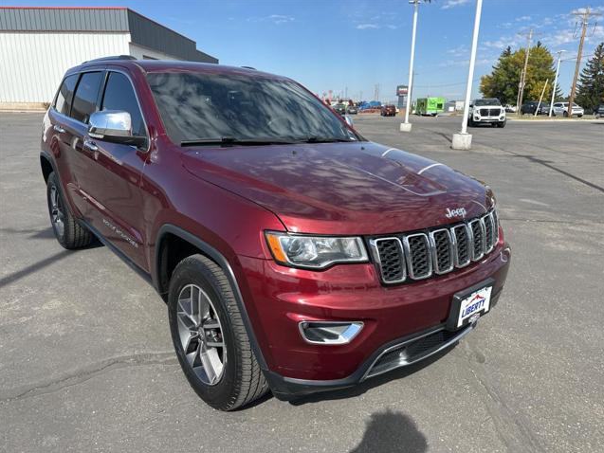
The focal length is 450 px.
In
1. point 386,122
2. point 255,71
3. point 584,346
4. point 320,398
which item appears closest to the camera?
point 320,398

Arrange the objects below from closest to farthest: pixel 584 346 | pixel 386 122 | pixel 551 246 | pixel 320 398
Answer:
1. pixel 320 398
2. pixel 584 346
3. pixel 551 246
4. pixel 386 122

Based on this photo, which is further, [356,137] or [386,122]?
[386,122]

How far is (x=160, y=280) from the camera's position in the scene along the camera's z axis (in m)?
2.71

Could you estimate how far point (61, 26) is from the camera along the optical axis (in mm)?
32172

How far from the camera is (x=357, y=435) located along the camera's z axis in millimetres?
2267

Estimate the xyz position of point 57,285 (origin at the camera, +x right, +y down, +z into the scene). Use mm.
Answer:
(-2167, 524, 3948)

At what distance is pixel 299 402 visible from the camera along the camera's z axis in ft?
7.94

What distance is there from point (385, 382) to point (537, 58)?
85754 millimetres

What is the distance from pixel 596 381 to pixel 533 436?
81cm

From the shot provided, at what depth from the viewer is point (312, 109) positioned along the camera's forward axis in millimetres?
3681

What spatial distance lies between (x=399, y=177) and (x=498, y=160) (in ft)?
38.5

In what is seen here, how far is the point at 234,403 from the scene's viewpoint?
2245mm

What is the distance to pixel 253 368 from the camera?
2117 mm

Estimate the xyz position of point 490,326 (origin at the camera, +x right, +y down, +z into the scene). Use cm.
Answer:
(144, 76, 339)

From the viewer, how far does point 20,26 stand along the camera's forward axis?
106 feet

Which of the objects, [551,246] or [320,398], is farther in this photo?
[551,246]

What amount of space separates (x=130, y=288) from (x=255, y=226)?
7.88 feet

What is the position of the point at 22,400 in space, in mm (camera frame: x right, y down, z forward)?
(-1550, 964, 2470)

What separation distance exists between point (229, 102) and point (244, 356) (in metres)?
1.82

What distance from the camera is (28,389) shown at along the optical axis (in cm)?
256

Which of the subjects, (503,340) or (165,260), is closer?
(165,260)

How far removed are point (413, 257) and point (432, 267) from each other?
13 cm
